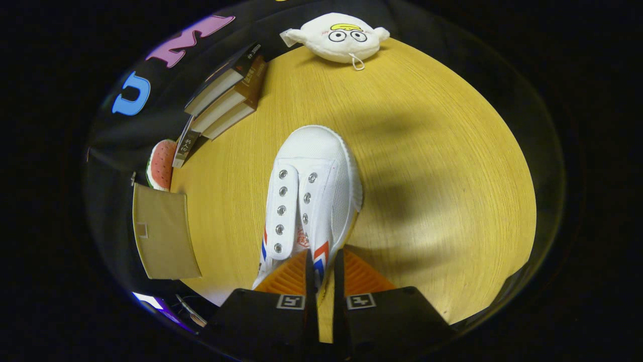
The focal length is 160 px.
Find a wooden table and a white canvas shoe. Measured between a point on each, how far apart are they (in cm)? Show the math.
Wooden table: at (442, 201), depth ≈ 13.3 cm
White canvas shoe: at (311, 185), depth ≈ 13.9 cm
Gap in the image plane ≈ 12.8 cm
Depth gap = 13.9 - 13.3 = 0.6 cm
Total distance = √(gap in the image plane² + depth gap²) = √(12.8² + 0.6²) = 12.8 cm
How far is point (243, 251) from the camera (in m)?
0.22
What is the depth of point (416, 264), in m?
0.13
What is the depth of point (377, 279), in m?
0.09
